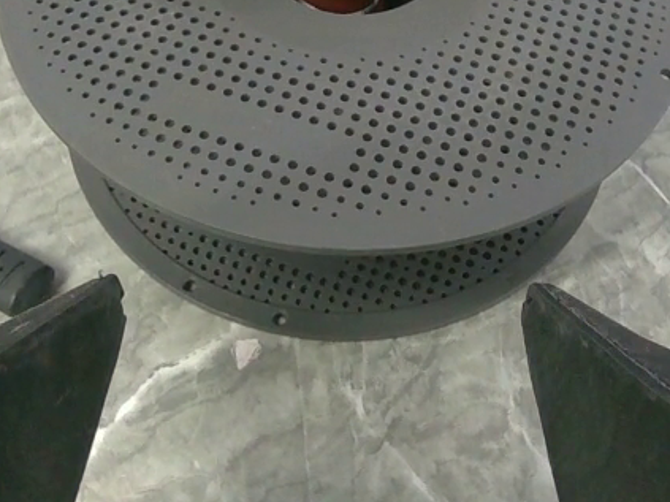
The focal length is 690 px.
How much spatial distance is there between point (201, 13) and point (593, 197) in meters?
0.14

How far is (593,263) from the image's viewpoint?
0.743 feet

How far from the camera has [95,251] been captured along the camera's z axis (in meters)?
0.22

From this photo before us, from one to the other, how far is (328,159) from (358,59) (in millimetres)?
33

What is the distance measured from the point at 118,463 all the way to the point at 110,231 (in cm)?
7.3

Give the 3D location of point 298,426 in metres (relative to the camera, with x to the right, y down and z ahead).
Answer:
(-0.010, 0.050, 0.201)

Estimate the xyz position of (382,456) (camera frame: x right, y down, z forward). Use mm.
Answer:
(14, 58, 198)

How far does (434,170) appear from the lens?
0.16 metres

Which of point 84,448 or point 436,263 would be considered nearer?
point 84,448

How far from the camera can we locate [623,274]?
22.5 centimetres

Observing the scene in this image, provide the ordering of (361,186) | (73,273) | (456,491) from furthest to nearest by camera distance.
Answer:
(73,273) → (456,491) → (361,186)

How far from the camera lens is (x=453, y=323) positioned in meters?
0.22

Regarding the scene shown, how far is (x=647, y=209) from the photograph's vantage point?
0.24 metres

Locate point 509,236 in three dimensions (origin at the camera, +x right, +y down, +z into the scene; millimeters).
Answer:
(58, -5, 227)

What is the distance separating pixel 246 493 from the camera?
0.633ft

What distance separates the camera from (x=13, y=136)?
241 millimetres

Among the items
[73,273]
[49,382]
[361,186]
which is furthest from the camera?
[73,273]

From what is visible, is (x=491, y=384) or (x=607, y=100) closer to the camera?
(x=607, y=100)

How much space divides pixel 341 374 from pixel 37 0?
0.14 metres

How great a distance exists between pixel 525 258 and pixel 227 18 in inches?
4.68

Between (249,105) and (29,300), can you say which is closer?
(249,105)

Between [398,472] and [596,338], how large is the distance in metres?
0.10

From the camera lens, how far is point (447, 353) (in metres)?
0.21
